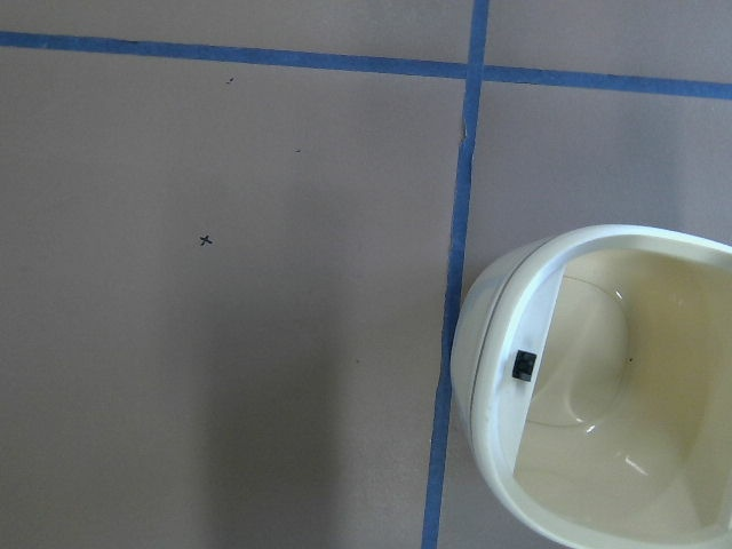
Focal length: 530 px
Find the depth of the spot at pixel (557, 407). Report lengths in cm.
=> 35
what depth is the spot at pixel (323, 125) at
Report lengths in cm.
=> 35
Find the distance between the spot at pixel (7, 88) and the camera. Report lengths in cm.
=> 36
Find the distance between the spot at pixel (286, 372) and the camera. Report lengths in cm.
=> 35
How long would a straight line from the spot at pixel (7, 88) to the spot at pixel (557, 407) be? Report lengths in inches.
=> 17
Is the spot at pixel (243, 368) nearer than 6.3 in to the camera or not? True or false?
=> false
